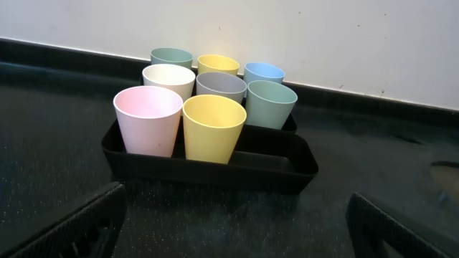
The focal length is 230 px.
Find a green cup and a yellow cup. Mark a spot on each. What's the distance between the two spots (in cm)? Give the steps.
Green cup: pixel (265, 101), depth ≈ 32.2 cm
Yellow cup: pixel (214, 114), depth ≈ 30.6 cm
Difference across the image ≈ 7.3 cm
Depth difference = 32.2 − 30.6 = 1.6 cm
Straight-line distance = √(difference across the image² + depth difference²) = √(7.3² + 1.6²) = 7.5 cm
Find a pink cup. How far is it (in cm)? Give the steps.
Position in the image: (147, 104)
Edges: (142, 153), (149, 86)
Span in pixels = √((149 − 142)² + (153 − 86)²) = 67 px
True span ≈ 8.4 cm
Distance = focal length × true span ÷ span in pixels = 230 × 8.4 ÷ 67 = 28.8 cm
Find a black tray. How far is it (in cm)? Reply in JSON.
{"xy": [260, 154], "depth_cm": 35.4}
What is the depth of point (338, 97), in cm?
51.2
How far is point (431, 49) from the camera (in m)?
0.472
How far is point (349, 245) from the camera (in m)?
0.253
